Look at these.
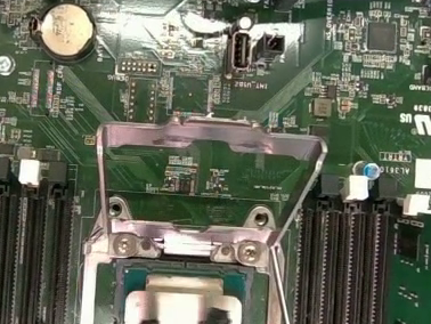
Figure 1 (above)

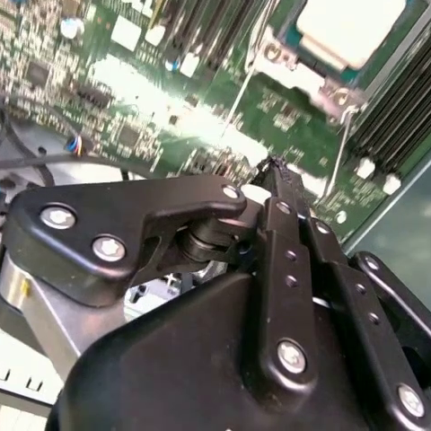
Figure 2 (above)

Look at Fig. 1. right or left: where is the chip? right
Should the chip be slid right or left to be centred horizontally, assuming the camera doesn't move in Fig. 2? right
